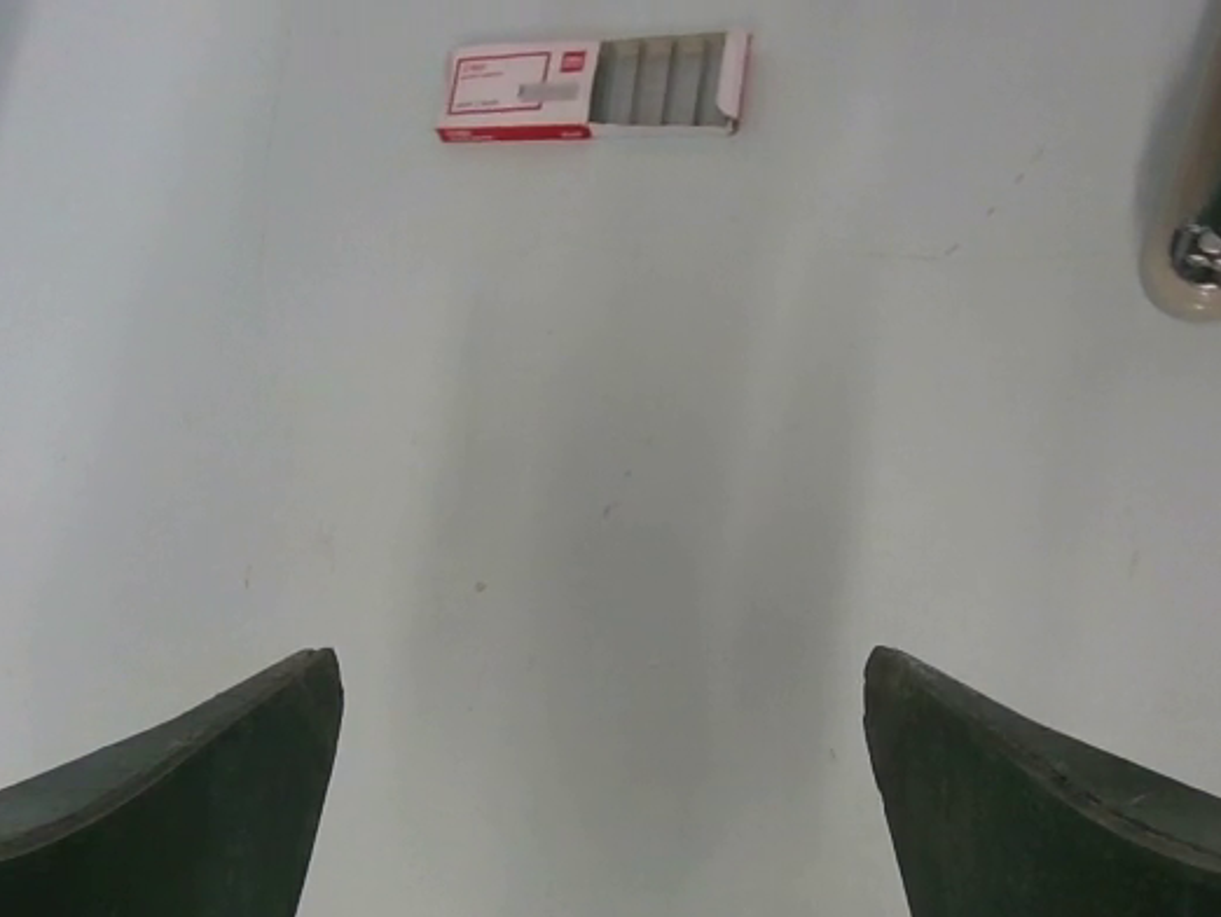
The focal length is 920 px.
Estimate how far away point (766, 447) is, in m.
0.331
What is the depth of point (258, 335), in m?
0.400
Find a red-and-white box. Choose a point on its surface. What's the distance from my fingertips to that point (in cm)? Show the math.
Where the fingertips would meet: pixel (597, 670), depth: about 14.9 cm
Red-and-white box: pixel (658, 83), depth: about 36.4 cm
Ahead = object depth - fingertip depth = 36.4 - 14.9 = 21.5 cm
Right of the fingertips: about 2.3 cm
Down from the fingertips: about -21.1 cm
Straight-line distance = sqrt(ahead^2 + right^2 + down^2) = sqrt(21.5^2 + 2.3^2 + (-21.1)^2) = 30.2 cm
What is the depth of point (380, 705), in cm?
35.5
